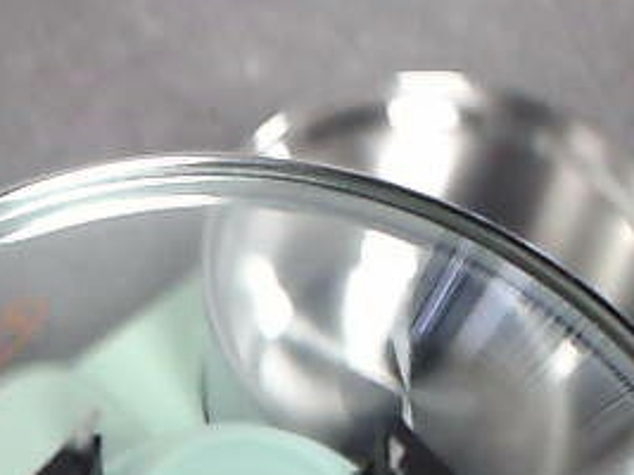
**Question:** Tell me the distance between the camera and the surface at (492,252). No need to be exact.
**Answer:** roughly 178 mm

**Question:** Tell me the distance between the camera and the surface at (476,423). No need to be exact.
**Answer:** roughly 178 mm

**Question:** Tell me the distance between the camera and the surface at (300,89). No need to be exact.
**Answer:** roughly 558 mm

